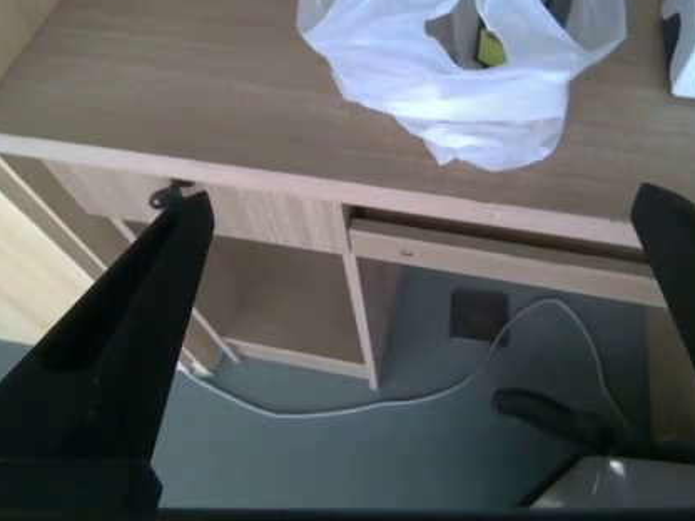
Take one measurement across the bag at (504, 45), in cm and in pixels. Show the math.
Physical size ≈ 22.6 cm
Edge pixels: (309, 45), (617, 45)
Apparent size = 617 - 309 = 308 px
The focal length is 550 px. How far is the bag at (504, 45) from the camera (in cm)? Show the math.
Depth = focal length × physical size / apparent size = 550 × 22.6 / 308 = 40.4 cm
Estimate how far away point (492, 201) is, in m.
0.395
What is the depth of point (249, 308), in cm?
100.2
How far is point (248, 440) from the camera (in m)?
1.000
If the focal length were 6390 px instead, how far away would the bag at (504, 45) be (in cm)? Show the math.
Depth = focal length × physical size / apparent size = 6390 × 22.6 / 308 = 468.9 cm
